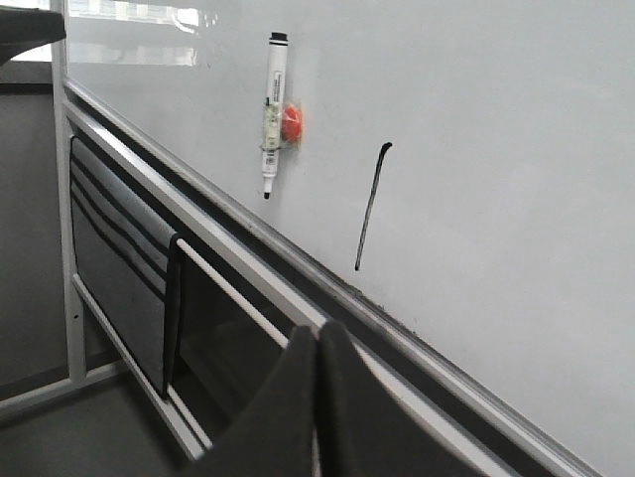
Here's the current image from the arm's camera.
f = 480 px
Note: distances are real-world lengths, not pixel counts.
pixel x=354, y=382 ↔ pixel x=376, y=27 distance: 30.0 centimeters
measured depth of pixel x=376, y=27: 33.4 centimeters
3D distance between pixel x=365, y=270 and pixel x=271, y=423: 31.1 centimeters
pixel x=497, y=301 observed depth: 29.8 centimeters
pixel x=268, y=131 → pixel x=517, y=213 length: 21.3 centimeters
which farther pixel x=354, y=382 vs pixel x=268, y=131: pixel x=268, y=131
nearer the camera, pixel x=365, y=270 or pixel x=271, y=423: pixel x=271, y=423
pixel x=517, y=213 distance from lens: 28.0 centimeters
